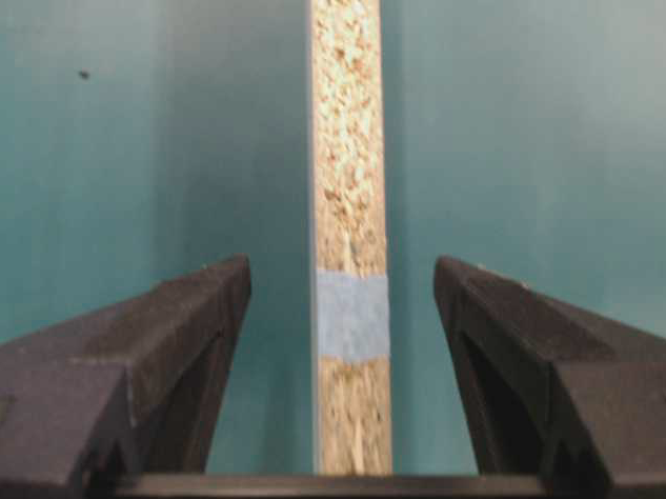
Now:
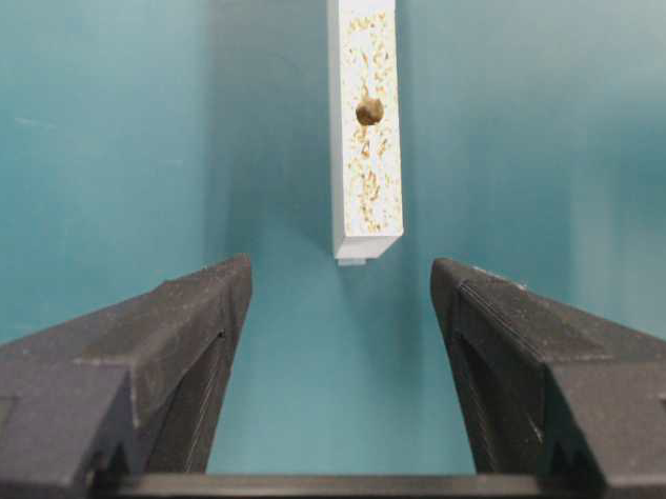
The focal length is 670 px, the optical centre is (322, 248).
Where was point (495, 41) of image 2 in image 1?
hidden
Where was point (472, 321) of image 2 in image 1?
on the gripper
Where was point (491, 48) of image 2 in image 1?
hidden
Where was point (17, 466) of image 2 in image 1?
on the gripper
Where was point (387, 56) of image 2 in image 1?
[379, 420]
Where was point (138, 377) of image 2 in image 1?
on the gripper
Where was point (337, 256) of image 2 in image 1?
out of view
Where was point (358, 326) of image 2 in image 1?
out of view
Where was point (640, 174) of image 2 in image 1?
out of view
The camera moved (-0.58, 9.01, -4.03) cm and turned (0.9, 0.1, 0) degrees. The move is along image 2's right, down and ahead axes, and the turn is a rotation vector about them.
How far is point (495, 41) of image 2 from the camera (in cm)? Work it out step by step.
Match in image 1: hidden, so can't triangulate
Depth ≈ 23.7 cm
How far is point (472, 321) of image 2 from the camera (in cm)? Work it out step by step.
Match in image 1: it moves with the camera, so can't triangulate
Depth ≈ 11.6 cm
